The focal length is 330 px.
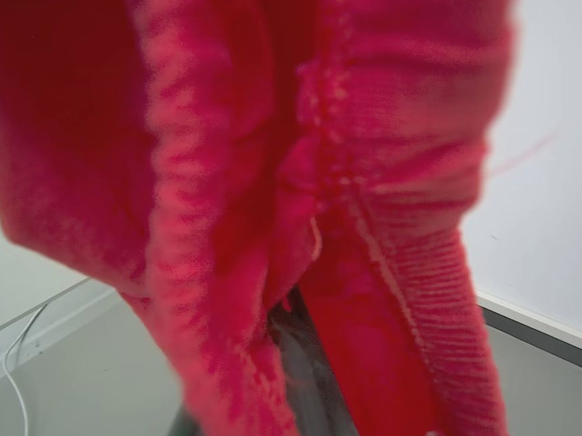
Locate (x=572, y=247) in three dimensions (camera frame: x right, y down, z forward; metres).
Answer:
(0.439, 0.046, 0.515)

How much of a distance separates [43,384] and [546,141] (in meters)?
0.942

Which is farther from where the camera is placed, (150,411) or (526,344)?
(526,344)

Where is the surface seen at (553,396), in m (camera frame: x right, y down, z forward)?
(0.429, 0.291, 0.509)

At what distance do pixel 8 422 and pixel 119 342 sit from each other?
20.1cm

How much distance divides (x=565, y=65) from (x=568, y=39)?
0.030 m

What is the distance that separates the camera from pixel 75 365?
57.8 centimetres

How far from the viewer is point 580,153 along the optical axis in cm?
46.3

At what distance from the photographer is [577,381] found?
1.722 feet

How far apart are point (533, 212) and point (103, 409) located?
0.743 metres

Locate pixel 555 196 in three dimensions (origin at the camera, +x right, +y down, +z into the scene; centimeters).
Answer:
(39.8, -3.2, 50.4)

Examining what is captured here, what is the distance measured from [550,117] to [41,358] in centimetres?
99.0

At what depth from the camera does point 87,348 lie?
0.602 meters

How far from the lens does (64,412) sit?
475 mm

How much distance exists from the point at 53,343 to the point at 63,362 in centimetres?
7.5

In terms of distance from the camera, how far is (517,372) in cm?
55.2

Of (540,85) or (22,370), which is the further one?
(22,370)

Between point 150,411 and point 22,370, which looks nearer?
point 150,411

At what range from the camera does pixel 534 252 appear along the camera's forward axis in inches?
21.92

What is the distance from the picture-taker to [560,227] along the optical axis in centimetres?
51.5

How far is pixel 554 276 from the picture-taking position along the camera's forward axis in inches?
21.67
